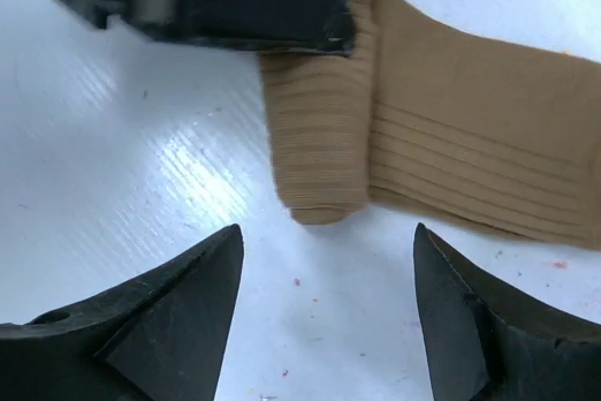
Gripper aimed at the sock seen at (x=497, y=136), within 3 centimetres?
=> No.
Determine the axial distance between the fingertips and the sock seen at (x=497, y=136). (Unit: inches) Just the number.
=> 2.2
